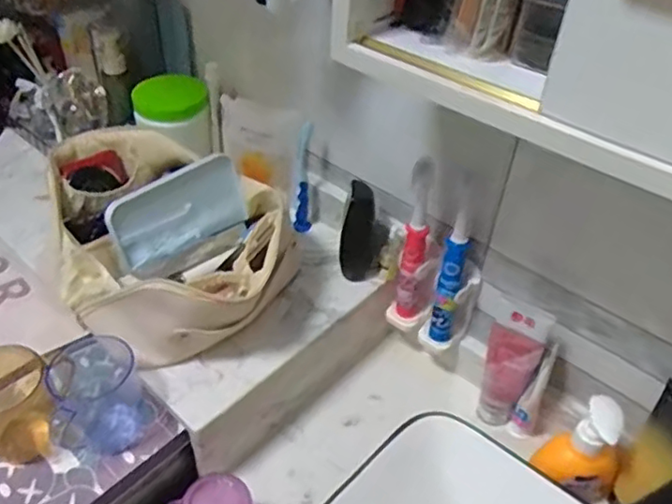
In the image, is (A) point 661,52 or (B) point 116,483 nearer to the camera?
(A) point 661,52

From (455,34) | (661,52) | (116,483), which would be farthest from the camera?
(116,483)

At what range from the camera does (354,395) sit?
66.7 cm

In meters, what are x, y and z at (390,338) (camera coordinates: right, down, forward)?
(0.062, 0.100, 0.718)

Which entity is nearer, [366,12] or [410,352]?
[366,12]

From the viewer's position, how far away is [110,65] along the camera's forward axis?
72.9 centimetres

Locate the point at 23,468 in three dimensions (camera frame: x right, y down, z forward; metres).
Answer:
(-0.271, 0.188, 0.519)

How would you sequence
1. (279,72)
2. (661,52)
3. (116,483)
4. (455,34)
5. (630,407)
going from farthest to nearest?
(279,72) > (630,407) > (116,483) > (455,34) > (661,52)

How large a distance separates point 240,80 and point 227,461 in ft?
1.32

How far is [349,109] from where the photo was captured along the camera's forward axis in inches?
24.92

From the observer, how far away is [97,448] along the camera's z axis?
0.54 meters

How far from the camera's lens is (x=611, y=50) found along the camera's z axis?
32.0 cm

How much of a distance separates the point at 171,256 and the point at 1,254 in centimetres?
22.6

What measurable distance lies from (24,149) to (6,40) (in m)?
0.13

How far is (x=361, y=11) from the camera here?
0.41 m

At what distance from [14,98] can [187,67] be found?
9.32 inches

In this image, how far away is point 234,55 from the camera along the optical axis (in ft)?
2.18

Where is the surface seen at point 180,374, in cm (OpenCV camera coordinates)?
(-14.4, 11.3, 56.2)

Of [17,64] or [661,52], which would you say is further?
[17,64]

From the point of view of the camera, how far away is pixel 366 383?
0.68 m

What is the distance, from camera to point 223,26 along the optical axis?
0.66 meters

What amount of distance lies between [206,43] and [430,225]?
1.051ft

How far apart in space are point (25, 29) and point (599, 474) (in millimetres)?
781
